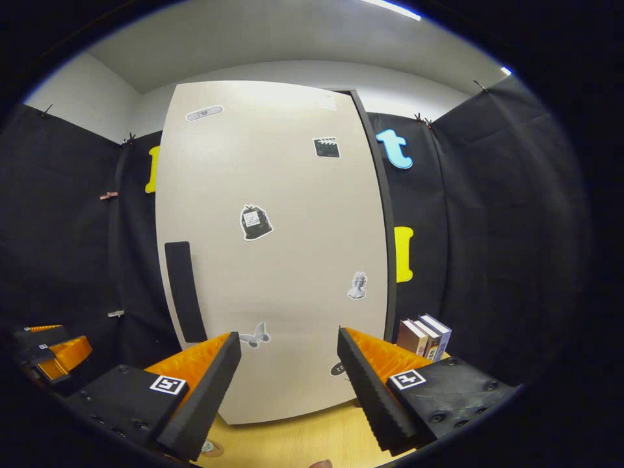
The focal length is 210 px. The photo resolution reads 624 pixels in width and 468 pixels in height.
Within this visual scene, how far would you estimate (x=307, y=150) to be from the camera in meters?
0.31

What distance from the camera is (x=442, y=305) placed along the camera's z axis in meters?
0.93

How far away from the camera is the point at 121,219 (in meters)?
0.67

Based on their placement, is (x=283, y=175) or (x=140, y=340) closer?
(x=283, y=175)

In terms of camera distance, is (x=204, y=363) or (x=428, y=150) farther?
(x=428, y=150)

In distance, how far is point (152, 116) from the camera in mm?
821

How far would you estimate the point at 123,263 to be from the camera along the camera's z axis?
0.66 meters

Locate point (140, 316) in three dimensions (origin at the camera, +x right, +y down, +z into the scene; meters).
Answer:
(-0.804, 0.457, 0.677)

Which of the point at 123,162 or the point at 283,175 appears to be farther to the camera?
the point at 123,162

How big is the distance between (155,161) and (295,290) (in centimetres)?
92.9

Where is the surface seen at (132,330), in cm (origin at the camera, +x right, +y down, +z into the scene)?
(-89.5, 56.8, 65.9)

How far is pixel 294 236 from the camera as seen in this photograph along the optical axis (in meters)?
0.30

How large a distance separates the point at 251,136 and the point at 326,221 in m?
0.19

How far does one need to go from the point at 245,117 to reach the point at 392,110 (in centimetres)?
112.3

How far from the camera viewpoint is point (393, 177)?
93.1 cm

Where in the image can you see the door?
[281,259]

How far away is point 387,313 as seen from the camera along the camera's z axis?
0.35 m

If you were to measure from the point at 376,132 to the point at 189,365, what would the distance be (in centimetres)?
117.5
